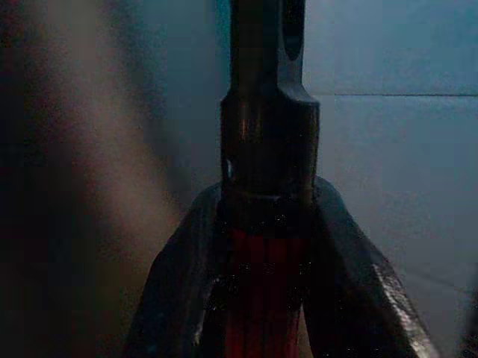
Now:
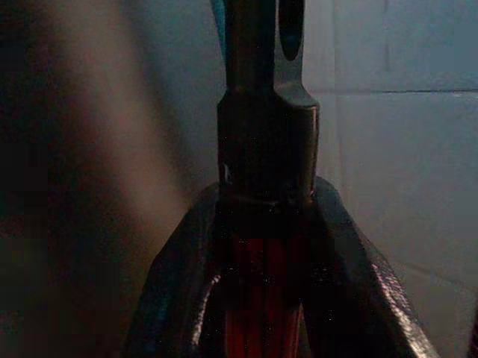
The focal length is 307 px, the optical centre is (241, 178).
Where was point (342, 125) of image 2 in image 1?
[339, 129]
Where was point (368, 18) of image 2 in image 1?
[367, 21]
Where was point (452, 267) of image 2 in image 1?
[452, 270]
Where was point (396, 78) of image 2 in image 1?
[396, 81]
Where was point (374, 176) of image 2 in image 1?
[372, 180]
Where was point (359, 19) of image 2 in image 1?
[358, 22]
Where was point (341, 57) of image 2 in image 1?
[339, 61]
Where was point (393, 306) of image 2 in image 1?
on the gripper
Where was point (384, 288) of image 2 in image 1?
on the gripper
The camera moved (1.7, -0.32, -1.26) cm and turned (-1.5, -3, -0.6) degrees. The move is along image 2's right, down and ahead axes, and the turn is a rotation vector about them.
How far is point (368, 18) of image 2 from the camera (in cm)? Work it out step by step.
Same point in image 1: (367, 21)
Lens distortion: small
Without the rotation = (367, 21) rotated by (1.5, 3, 0.6) degrees = (390, 8)
Parallax in x = 390 − 368 = 22 px
Pixels from centre = 390 − 241 = 149 px
Depth = (focal length × move right − pixels from centre × move ahead) ÷ parallax = (307 × 1.7 − 149 × (-1.26)) ÷ 22 = (521.9 − (-187.74)) ÷ 22 = 709.64 ÷ 22 = 32.3 cm
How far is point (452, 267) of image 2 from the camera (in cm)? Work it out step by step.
Same point in image 1: (452, 270)
Lens distortion: small
Without the rotation = (452, 270) rotated by (1.5, 3, 0.6) degrees = (474, 267)
Parallax in x = 474 − 452 = 22 px
Pixels from centre = 474 − 241 = 233 px
Depth = (focal length × move right − pixels from centre × move ahead) ÷ parallax = (307 × 1.7 − 233 × (-1.26)) ÷ 22 = (521.9 − (-293.58)) ÷ 22 = 815.48 ÷ 22 = 37.1 cm
